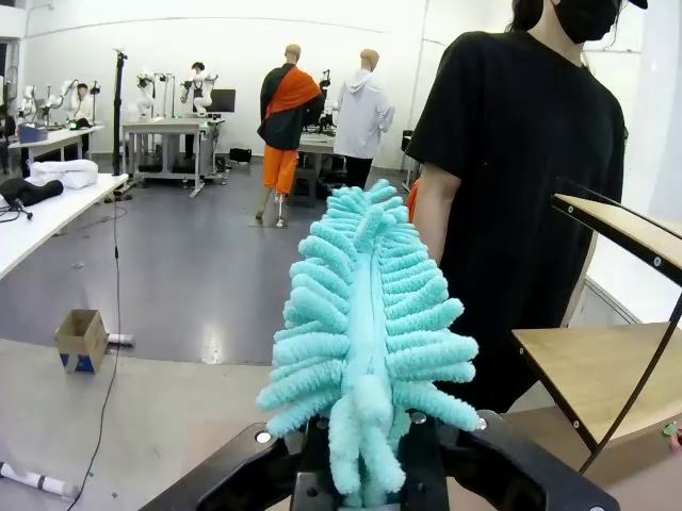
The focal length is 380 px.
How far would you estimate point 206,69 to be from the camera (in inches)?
193.77

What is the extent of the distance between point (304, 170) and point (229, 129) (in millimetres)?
2188

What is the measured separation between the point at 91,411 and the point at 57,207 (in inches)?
35.07

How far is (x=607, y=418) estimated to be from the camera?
31.3 cm

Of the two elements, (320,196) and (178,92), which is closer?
(320,196)

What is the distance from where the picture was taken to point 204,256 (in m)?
2.85

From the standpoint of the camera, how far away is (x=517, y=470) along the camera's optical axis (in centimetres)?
7.9

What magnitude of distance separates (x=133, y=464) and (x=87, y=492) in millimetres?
230

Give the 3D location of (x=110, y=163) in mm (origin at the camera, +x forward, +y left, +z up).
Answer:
(5051, 3751, 1738)

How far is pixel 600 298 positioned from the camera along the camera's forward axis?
43.94 inches

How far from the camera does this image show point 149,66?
15.368 feet

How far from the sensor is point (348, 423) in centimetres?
8.4

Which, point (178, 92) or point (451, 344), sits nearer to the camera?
point (451, 344)

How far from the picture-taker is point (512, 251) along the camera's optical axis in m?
0.63

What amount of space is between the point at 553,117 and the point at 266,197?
10.888 ft

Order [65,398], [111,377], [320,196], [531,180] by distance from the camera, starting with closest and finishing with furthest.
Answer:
[531,180]
[65,398]
[111,377]
[320,196]

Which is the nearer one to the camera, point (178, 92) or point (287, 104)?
point (287, 104)

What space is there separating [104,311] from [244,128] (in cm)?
429.5

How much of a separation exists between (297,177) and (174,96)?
2593 mm

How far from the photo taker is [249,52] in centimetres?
492.0

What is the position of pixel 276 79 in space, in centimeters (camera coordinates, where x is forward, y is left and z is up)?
(289.7, 61.3, 163.1)

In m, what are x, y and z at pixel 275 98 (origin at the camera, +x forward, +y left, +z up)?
(2.972, 0.627, 1.482)

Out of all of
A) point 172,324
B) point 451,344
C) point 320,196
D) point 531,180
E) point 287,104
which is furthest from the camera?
point 320,196
